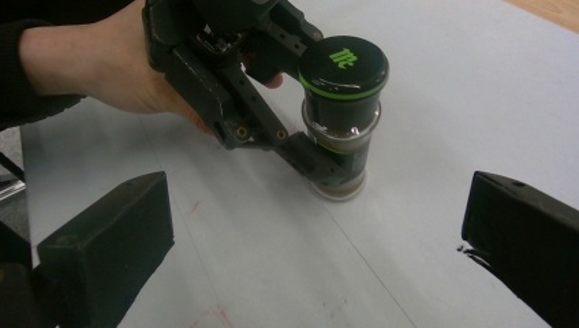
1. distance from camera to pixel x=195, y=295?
7.4 inches
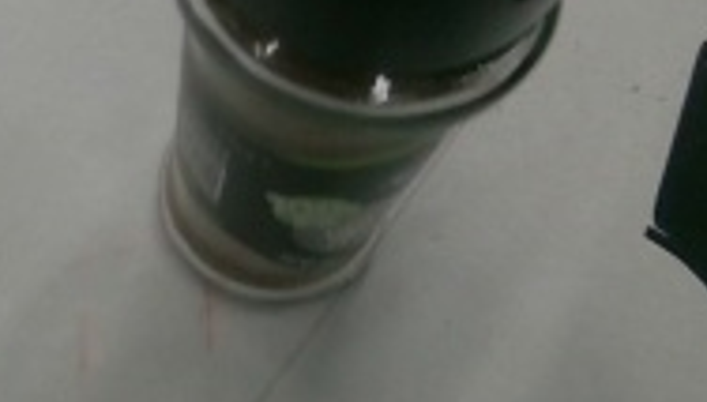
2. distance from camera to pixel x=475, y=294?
6.3 inches
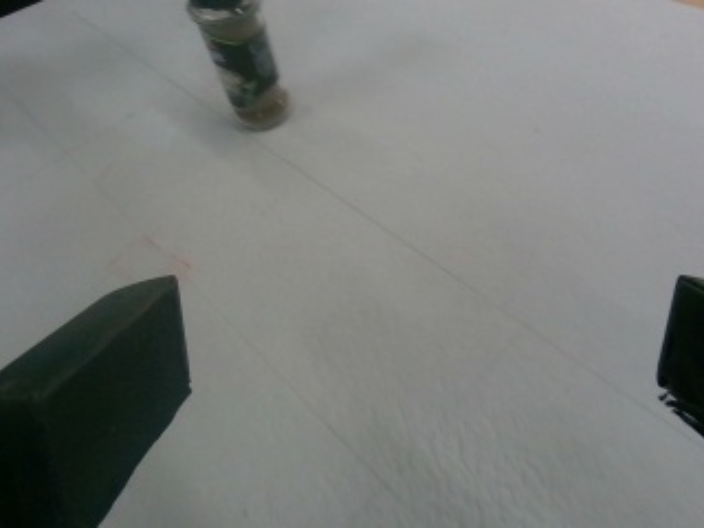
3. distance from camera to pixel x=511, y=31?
13.8 inches
